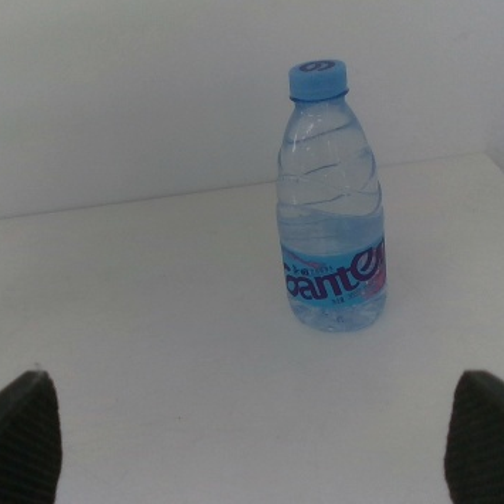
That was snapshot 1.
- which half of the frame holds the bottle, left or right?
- Right.
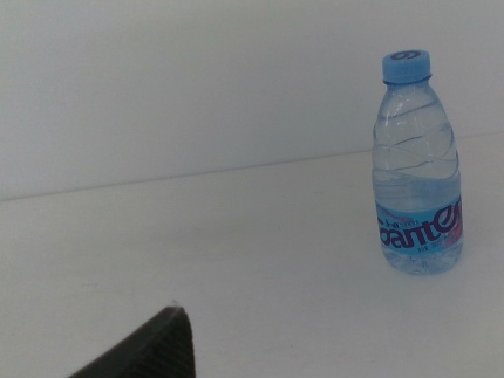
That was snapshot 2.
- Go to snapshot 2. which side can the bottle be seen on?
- Right.
